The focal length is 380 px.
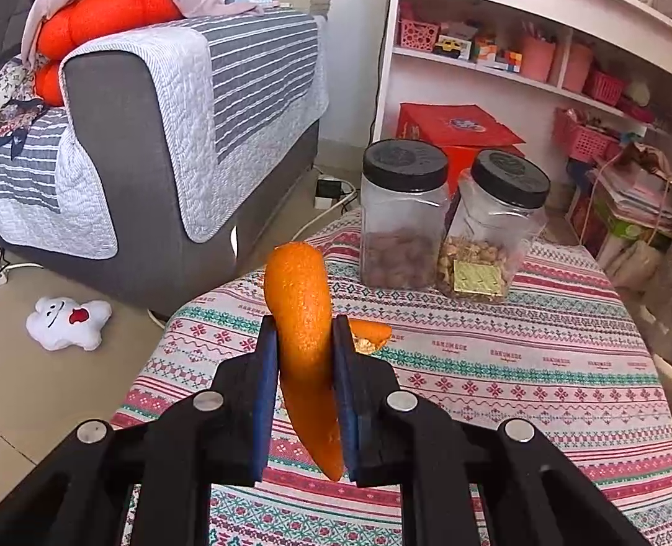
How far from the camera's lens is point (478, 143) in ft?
2.735

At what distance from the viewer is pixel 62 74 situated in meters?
0.377

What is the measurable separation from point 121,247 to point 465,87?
106.3cm

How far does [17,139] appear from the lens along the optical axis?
1.500 feet

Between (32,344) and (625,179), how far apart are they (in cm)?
146.3

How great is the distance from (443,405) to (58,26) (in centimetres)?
78.5

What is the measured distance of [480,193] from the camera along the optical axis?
37.2 cm

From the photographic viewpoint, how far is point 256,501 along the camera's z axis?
25.6 cm

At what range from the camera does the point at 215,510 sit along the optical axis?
9.61 inches

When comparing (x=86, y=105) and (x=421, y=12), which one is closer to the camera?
(x=86, y=105)

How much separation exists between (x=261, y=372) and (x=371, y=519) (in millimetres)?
240

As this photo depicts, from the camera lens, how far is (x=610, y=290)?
0.493 meters

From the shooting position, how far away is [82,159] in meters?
0.458

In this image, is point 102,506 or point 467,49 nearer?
point 102,506

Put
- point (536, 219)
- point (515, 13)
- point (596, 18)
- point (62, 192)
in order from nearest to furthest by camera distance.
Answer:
point (536, 219) < point (62, 192) < point (596, 18) < point (515, 13)

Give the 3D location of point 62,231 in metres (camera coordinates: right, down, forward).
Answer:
(-0.479, -0.062, 0.545)

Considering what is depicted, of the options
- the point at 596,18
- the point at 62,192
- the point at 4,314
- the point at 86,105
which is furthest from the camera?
the point at 4,314

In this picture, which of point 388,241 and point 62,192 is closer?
point 388,241

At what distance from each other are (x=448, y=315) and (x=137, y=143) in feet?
1.442

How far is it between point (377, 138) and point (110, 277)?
2.118 ft

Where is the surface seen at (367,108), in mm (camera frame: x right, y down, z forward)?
(107, -524, 1149)

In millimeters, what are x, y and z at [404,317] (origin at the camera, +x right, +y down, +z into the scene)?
(78, 51, 425)

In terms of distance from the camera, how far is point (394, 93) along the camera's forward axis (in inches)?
43.59
